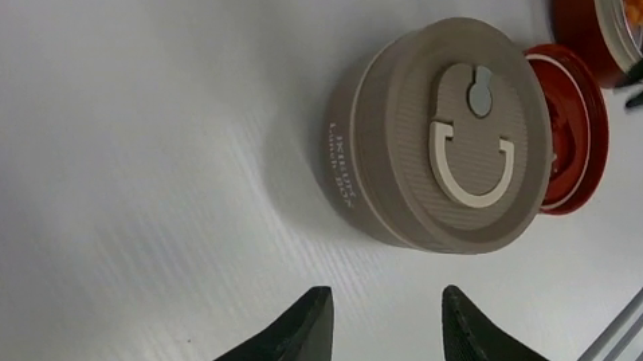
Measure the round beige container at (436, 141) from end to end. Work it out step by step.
True size ~ 10.6 cm
Endpoints: (437, 23), (437, 251)
Size in the image = 251 - 23 = 228 px
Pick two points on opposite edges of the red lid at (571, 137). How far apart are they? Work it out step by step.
True size ~ 11.2 cm
Endpoints: (563, 47), (578, 207)
Size in the image = sqrt((578 - 563)**2 + (207 - 47)**2) = 161 px
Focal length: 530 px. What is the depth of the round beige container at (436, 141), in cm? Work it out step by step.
Distance = focal length * true size / size in the image = 530 * 10.6 / 228 = 24.6 cm
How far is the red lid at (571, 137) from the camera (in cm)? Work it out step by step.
Distance = focal length * true size / size in the image = 530 * 11.2 / 161 = 36.9 cm
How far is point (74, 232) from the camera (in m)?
0.22
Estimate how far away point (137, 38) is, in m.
0.23
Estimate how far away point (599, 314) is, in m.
0.42
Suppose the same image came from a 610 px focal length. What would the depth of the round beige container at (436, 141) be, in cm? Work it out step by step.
Distance = focal length * true size / size in the image = 610 * 10.6 / 228 = 28.4 cm
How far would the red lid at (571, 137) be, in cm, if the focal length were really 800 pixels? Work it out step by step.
Distance = focal length * true size / size in the image = 800 * 11.2 / 161 = 55.7 cm
